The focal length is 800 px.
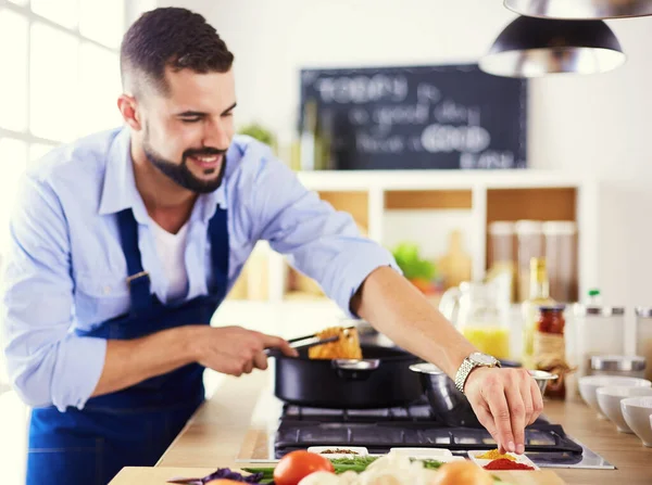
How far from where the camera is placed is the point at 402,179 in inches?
161

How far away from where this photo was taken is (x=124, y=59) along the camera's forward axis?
190 centimetres

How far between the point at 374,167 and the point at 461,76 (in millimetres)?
673

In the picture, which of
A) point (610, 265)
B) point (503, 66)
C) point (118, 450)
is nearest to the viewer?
point (118, 450)

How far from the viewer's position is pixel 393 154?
437 centimetres

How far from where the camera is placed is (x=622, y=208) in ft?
13.8

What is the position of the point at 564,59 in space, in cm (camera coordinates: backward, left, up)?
(-216, -64, 50)

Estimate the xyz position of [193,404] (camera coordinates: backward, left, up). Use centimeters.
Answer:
(-201, 33, -41)

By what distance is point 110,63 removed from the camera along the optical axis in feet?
11.2

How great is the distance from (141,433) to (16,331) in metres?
0.38

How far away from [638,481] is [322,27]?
11.9 ft

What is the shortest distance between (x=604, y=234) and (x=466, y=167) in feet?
2.64

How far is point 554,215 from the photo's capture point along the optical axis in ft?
14.0

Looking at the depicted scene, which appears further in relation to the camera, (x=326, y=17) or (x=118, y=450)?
(x=326, y=17)

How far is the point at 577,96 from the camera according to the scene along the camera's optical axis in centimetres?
427

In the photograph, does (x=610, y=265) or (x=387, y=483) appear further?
(x=610, y=265)

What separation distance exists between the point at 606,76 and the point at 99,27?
2.59 meters

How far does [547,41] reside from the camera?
2.02 m

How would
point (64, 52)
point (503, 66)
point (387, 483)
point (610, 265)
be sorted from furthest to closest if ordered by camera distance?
point (610, 265)
point (64, 52)
point (503, 66)
point (387, 483)

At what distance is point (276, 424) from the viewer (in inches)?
63.4

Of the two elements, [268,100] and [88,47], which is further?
[268,100]

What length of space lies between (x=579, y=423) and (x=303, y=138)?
2909 mm

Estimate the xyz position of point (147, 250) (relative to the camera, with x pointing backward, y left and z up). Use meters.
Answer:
(-1.89, 0.42, -0.02)
